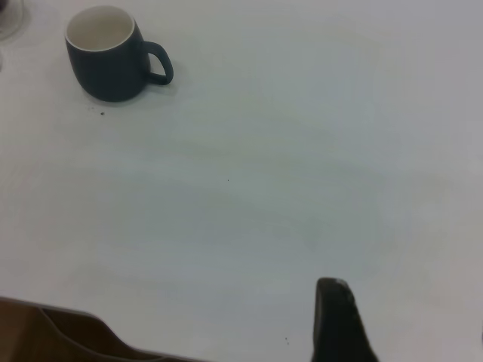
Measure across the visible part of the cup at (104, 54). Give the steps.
True size ≈ 9.0 cm
Edges: (72, 67), (142, 40)
Size in pixels = √((142 - 72)² + (67 - 40)²) = 75 px
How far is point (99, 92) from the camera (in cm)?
56.5
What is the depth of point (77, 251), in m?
0.491
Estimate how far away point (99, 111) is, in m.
0.581
